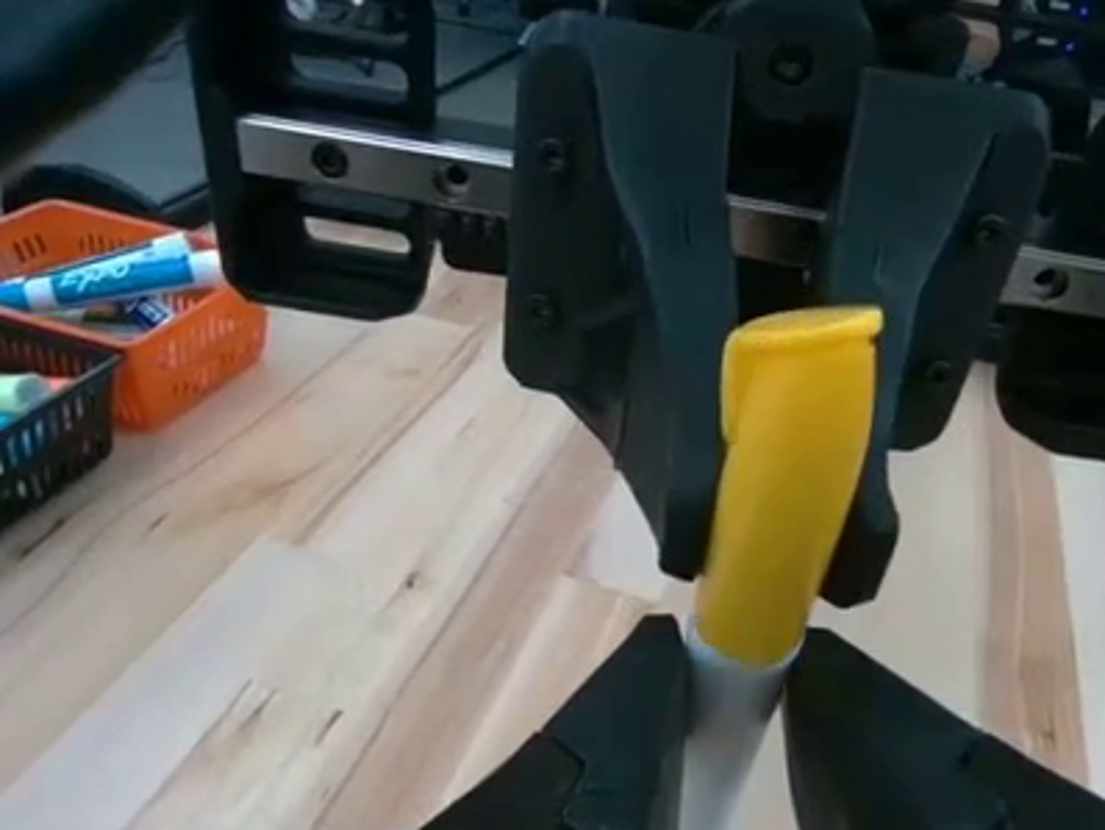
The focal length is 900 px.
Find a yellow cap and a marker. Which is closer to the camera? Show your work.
Yellow cap: pixel (800, 359), depth ≈ 7.6 cm
Marker: pixel (115, 278), depth ≈ 45.2 cm
Depths: 7.6 < 45.2
Closer to the camera: yellow cap
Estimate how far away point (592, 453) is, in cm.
46.6
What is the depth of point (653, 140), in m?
0.119
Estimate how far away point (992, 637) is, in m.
0.392
